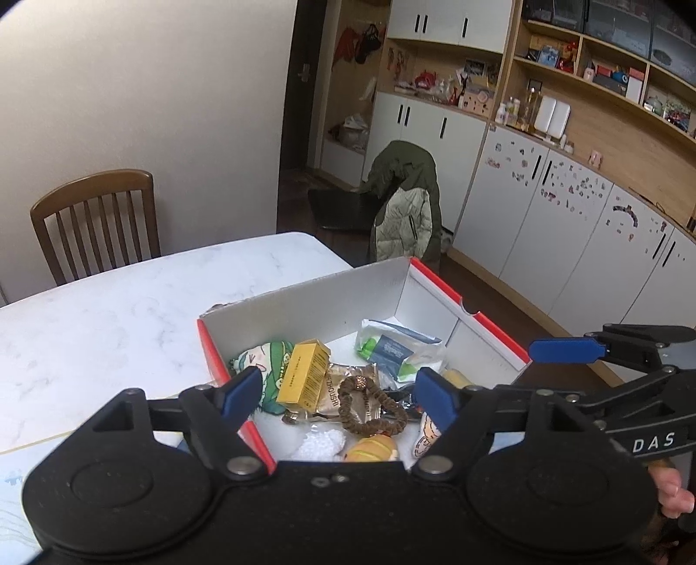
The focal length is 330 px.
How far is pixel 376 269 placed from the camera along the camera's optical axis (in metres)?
0.397

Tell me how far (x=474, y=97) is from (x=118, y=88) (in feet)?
6.666

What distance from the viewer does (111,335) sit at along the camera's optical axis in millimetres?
370

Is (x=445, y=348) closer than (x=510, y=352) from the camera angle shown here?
No

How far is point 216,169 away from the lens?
3.650ft

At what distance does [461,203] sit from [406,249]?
2.634 feet

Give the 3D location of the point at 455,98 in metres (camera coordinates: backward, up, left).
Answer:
(-1.911, 1.422, -0.808)

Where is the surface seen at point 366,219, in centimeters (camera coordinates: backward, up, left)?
(-146.7, 35.5, -10.9)

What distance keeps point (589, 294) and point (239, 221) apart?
5.937 ft

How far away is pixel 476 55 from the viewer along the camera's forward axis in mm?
1601

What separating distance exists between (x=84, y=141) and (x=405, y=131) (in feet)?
6.588

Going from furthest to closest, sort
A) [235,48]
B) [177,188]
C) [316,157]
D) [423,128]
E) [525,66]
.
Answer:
1. [316,157]
2. [423,128]
3. [525,66]
4. [177,188]
5. [235,48]

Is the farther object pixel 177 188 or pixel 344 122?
pixel 344 122

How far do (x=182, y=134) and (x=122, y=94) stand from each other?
11.25 inches

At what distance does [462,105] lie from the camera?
1842 mm

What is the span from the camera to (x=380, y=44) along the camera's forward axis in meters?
2.196

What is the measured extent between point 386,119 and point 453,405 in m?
2.504

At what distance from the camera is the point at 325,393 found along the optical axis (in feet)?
1.085

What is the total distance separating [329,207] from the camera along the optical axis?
150.7 centimetres

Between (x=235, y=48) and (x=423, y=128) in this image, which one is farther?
(x=423, y=128)

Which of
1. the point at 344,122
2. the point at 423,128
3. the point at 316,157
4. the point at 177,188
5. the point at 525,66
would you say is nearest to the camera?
the point at 177,188

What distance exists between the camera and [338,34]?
219.6cm

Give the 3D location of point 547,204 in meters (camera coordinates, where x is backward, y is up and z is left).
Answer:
(-1.469, 0.505, -1.117)
